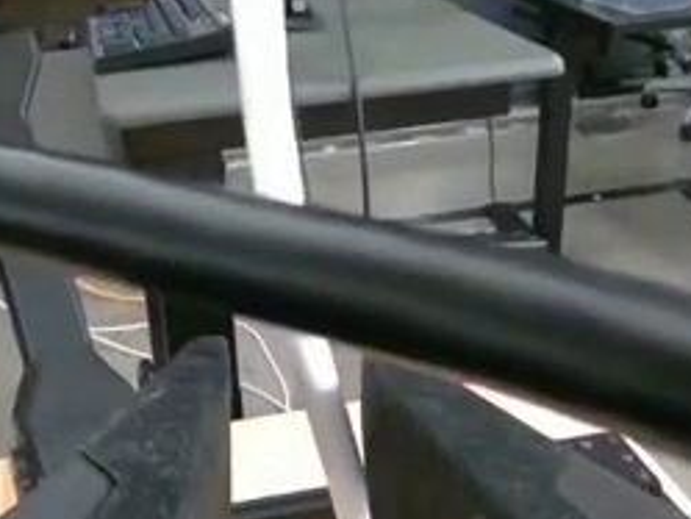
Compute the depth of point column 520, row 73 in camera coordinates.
0.90 metres
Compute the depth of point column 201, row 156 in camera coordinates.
0.85 metres
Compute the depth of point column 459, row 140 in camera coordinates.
3.50 metres
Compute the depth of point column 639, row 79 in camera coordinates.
3.68 metres
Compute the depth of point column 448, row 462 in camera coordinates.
0.08 metres
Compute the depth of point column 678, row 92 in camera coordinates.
3.66 metres
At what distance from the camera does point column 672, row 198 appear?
3.01 metres
